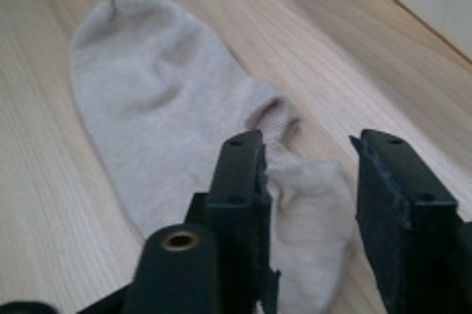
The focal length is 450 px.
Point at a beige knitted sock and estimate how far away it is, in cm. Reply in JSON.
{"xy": [167, 95], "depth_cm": 21.9}
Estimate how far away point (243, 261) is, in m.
0.074
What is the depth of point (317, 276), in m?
0.164
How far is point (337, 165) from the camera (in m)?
0.187
